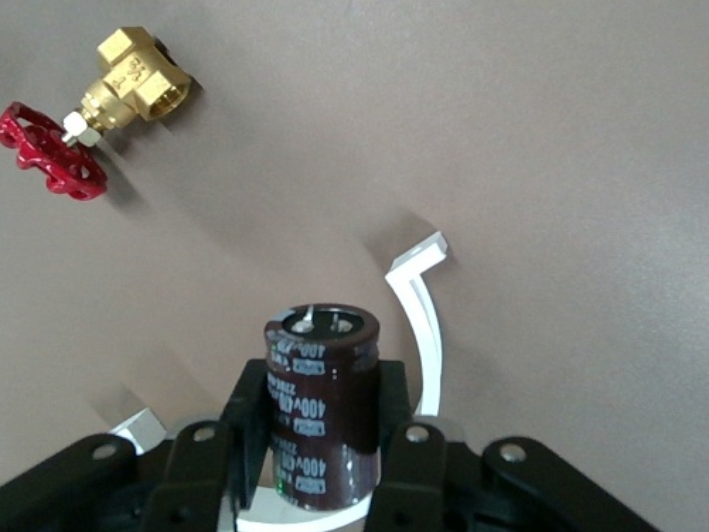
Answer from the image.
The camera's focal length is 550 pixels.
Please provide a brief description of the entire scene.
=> A black two-fingered gripper is positioned around a dark brown capacitor above a plain greyish-beige surface. A curved white object lies behind and beneath the capacitor, and a brass valve with a red handwheel rests at the upper left.
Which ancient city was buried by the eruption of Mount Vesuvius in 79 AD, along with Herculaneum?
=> The city of Pompeii was buried by that eruption.
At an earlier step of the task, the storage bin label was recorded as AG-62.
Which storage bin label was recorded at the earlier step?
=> The recorded storage bin label was AG-62.
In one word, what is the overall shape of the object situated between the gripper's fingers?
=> Cylindrical
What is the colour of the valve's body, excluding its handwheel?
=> Brass or gold
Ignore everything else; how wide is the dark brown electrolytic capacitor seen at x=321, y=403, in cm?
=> 2.7 centimetres
